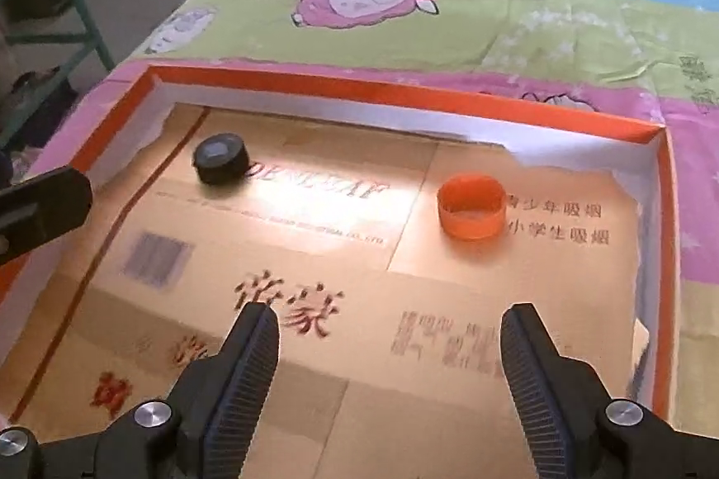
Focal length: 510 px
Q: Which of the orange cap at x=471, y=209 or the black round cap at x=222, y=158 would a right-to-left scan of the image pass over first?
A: the orange cap
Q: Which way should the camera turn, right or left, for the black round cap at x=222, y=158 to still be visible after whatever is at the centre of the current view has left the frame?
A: left
